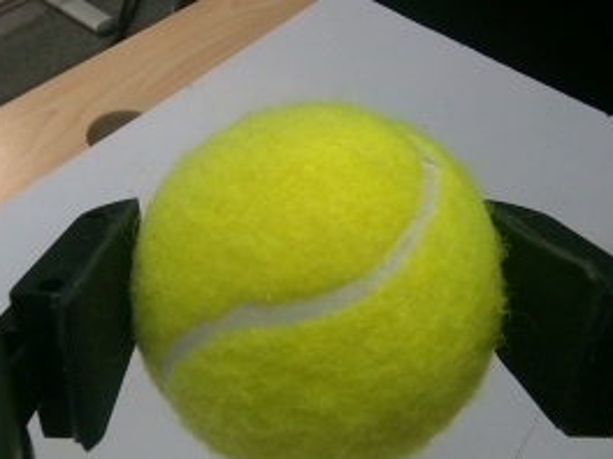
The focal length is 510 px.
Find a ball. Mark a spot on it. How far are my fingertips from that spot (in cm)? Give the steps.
Where the fingertips would meet: at (298, 256), depth ≈ 10.8 cm
Ball: at (316, 286), depth ≈ 7.6 cm
Forward = object depth - fingertip depth = 7.6 - 10.8 = -3.2 cm
Right of the fingertips ≈ 0.1 cm
Down from the fingertips ≈ 0.6 cm
Straight-line distance = √(forward² + right² + down²) = √((-3.2)² + 0.1² + 0.6²) = 3.3 cm
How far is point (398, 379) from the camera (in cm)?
7.8
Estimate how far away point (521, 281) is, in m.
0.094
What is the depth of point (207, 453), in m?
0.222
